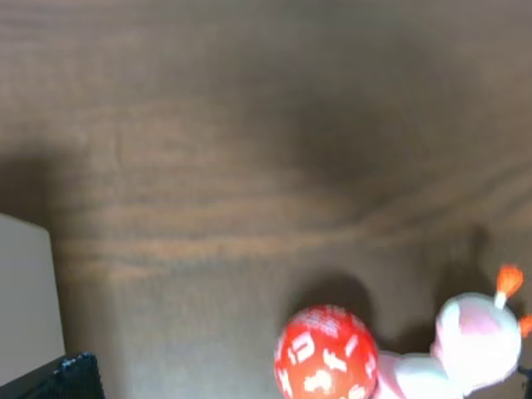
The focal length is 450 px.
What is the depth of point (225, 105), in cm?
33.9
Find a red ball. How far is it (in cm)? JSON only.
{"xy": [327, 352], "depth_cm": 25.0}
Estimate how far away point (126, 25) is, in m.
0.35
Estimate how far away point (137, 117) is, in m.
0.33
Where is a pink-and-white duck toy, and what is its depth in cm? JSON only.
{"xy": [426, 381], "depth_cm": 26.8}
